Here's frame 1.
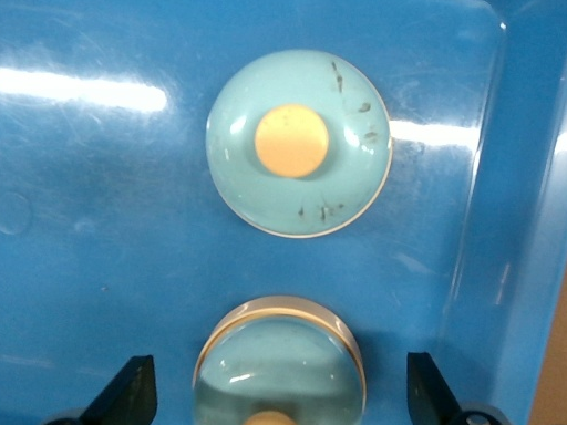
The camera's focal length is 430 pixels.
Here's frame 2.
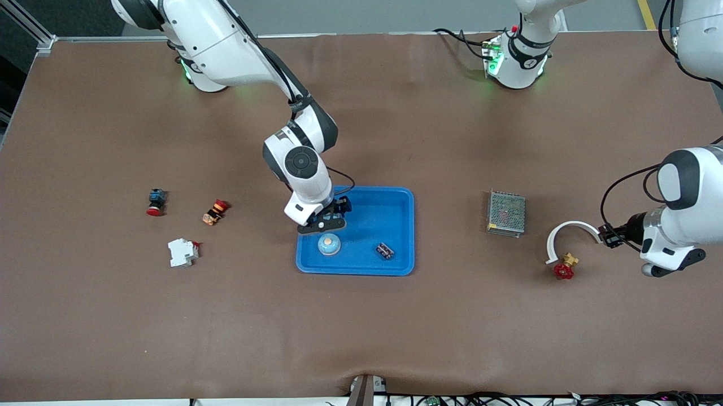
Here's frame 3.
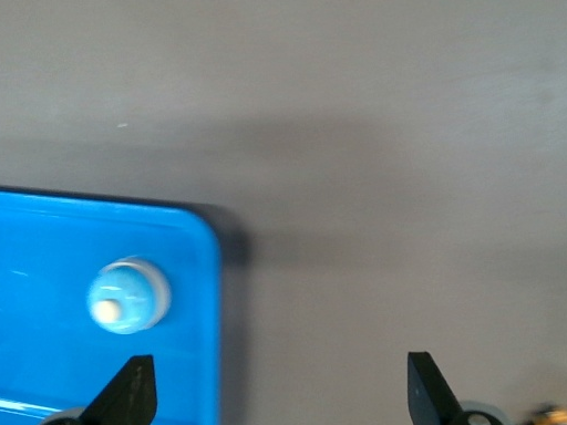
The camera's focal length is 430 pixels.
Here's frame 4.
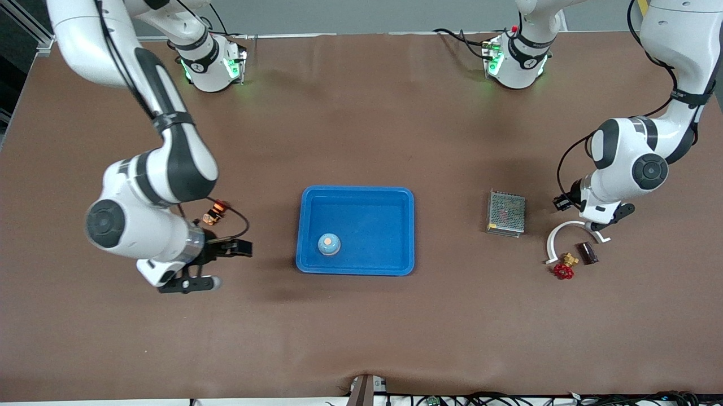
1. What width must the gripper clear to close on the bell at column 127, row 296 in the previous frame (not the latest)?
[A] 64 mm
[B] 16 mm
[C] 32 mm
[A]
